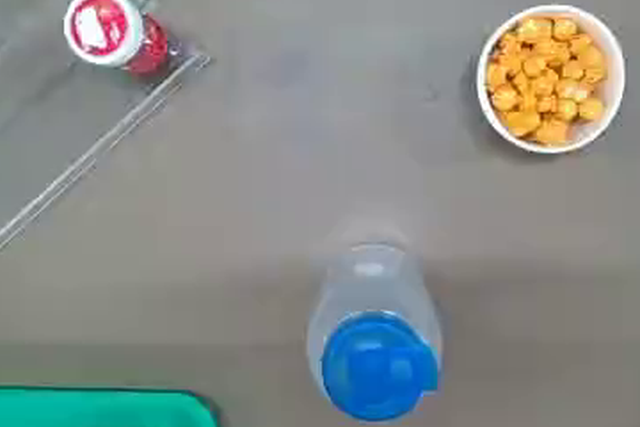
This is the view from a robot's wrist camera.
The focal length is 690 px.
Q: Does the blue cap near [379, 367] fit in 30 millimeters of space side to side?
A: no
